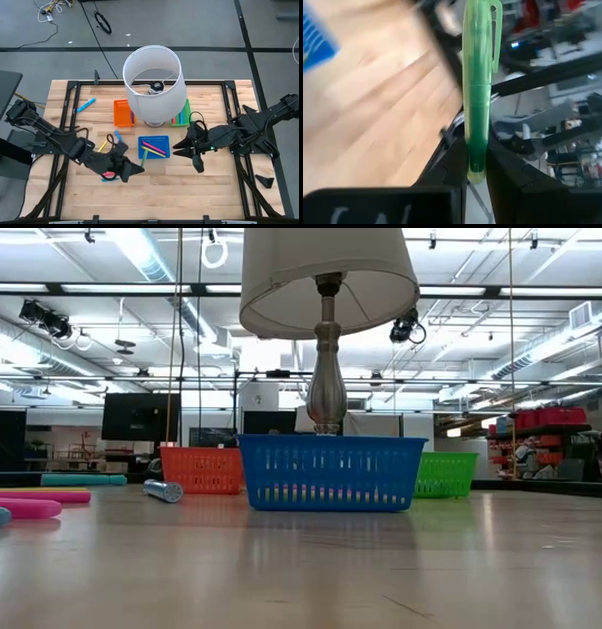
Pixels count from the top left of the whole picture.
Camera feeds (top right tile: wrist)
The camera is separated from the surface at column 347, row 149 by 0.319m.
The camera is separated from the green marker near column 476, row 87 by 0.086m.
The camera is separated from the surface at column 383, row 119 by 0.388m.
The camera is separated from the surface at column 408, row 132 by 0.436m.
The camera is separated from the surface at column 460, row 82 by 0.654m.
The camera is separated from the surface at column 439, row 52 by 0.602m.
